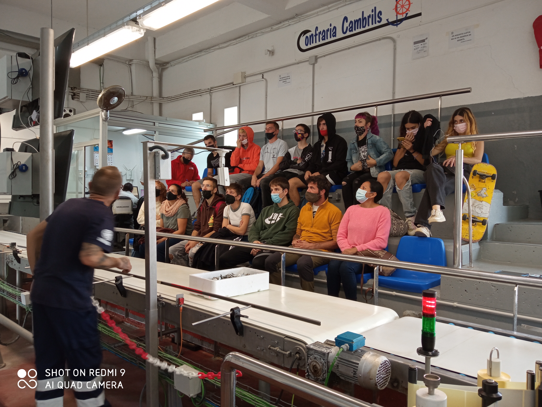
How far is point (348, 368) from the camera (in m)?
1.344
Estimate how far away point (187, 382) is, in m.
1.706
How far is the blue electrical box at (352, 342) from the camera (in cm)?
140.7
